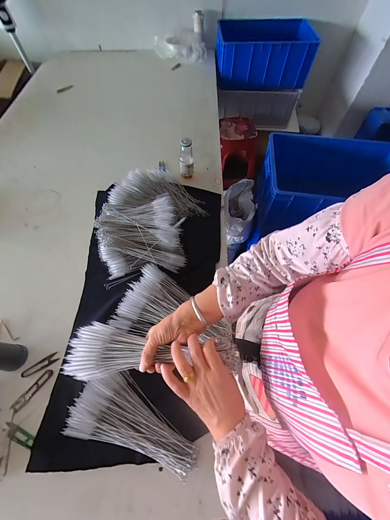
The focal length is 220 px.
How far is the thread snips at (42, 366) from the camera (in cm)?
61.2
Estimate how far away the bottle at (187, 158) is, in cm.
90.7
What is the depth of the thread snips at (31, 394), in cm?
58.5
